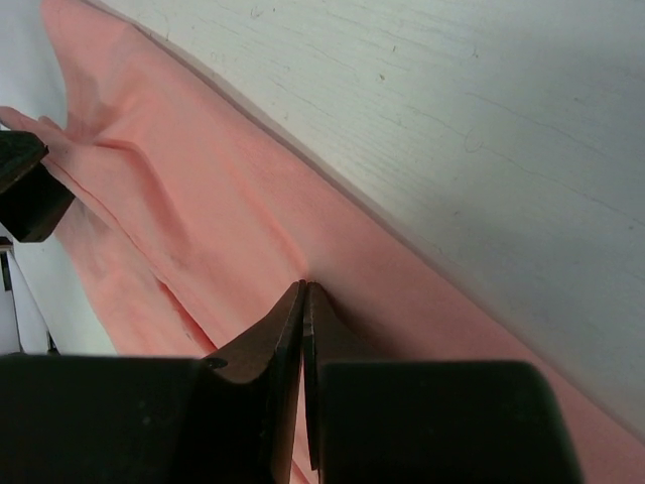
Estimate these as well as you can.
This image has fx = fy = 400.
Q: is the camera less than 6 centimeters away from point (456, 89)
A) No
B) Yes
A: A) No
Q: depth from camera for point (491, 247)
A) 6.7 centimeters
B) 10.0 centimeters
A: B) 10.0 centimeters
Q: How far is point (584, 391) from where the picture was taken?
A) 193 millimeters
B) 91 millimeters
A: B) 91 millimeters
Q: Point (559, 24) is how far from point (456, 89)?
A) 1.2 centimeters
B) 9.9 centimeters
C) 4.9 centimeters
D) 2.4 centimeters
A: D) 2.4 centimeters
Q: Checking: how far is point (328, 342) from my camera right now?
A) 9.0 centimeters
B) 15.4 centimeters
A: A) 9.0 centimeters
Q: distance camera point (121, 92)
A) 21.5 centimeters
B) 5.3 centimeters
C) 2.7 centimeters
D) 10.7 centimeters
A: A) 21.5 centimeters
